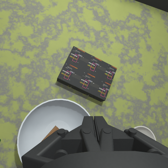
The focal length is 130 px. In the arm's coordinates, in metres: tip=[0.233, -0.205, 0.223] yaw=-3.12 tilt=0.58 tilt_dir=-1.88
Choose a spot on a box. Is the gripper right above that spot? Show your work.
Box: at (87, 74)
Where the gripper would land: (62, 117)
Gap right in the picture ~ 0.065 m
Gap up in the picture ~ 0.116 m
Picture right, in the arm's axes = (cos(yaw), sin(yaw)) = (cos(-3.12), sin(-3.12)) = (-1.000, -0.022)
Picture up, in the arm's axes = (-sin(yaw), cos(yaw)) = (0.022, -1.000)
Move = gap right * picture right + gap up * picture up = 0.065 * (-1.000, -0.022) + 0.116 * (0.022, -1.000) = (-0.062, -0.117) m
New position = tip + move = (0.233, -0.205) + (-0.062, -0.117) = (0.171, -0.322) m
Length of the move = sqrt((-0.062)**2 + (-0.117)**2) = 0.132 m
Lined up (within 0.02 m)? 0.132 >= 0.02, so no
